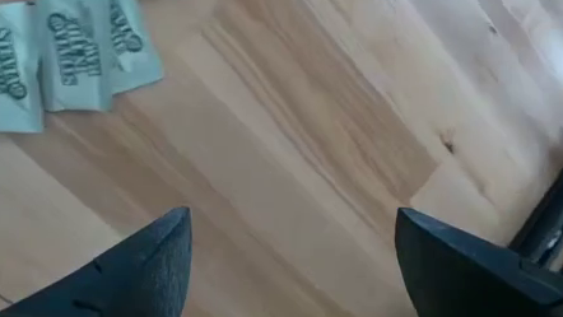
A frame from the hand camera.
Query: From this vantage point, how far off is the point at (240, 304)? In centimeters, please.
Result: 23.7 centimeters
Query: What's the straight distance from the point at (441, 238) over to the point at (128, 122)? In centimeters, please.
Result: 16.9 centimeters
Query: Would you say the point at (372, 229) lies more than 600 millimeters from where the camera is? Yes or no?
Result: No
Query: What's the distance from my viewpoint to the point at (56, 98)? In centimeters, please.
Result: 19.3 centimeters
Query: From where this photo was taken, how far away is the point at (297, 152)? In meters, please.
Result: 0.246 meters
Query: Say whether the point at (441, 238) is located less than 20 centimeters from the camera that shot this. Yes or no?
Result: Yes
